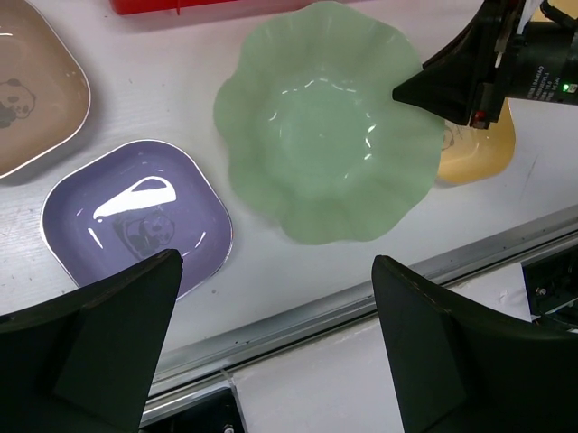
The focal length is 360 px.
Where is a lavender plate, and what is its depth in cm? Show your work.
Location: (141, 200)
Edge pixels: (69, 273), (206, 181)
Apparent size = sqrt((206 - 69)^2 + (273 - 181)^2) = 165 px
Actual size ≈ 14.3 cm
Depth = focal length * actual size / apparent size = 360 * 14.3 / 165 = 31.2 cm
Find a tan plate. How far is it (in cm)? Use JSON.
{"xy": [45, 90], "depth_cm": 32.2}
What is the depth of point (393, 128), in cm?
40.0
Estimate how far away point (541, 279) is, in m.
0.490
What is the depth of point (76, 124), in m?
0.316
